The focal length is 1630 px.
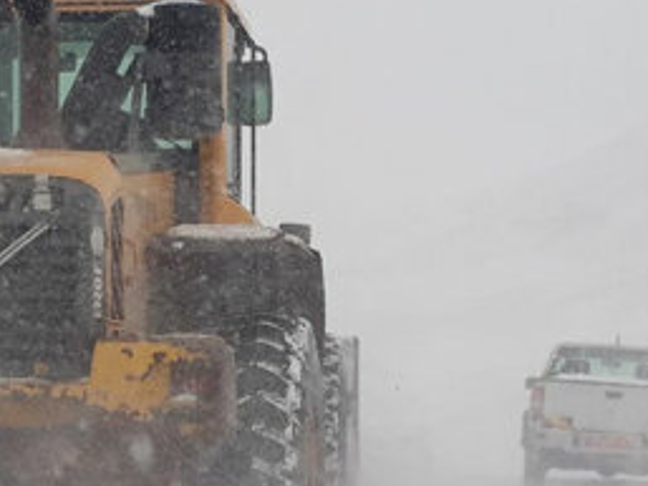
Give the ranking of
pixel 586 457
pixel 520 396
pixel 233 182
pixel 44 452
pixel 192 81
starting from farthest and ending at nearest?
pixel 520 396
pixel 586 457
pixel 233 182
pixel 192 81
pixel 44 452

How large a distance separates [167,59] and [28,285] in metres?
1.44

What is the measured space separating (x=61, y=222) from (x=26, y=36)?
1.19 meters

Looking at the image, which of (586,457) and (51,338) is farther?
(586,457)

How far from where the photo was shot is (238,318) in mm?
7685

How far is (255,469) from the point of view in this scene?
22.5 feet

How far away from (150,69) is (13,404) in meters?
1.99

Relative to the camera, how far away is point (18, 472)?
633 centimetres

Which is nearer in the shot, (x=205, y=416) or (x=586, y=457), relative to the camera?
(x=205, y=416)

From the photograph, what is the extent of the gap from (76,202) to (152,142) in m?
1.47

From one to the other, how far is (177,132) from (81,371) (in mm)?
1435

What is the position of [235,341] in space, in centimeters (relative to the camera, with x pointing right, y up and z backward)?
(-40, -44, -734)

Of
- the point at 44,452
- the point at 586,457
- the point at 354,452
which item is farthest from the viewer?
the point at 586,457

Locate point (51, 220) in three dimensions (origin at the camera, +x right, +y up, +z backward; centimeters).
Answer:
(-110, 9, -655)

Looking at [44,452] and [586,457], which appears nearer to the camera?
[44,452]

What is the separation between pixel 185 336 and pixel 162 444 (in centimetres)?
45

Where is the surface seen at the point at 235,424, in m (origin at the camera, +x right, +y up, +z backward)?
(-0.36, -0.75, -6.68)

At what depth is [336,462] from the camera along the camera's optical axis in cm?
944

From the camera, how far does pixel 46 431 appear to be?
622cm

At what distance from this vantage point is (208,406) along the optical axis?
6291 mm

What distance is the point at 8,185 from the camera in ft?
21.6

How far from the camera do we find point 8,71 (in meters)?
8.47

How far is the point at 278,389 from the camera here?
7135mm
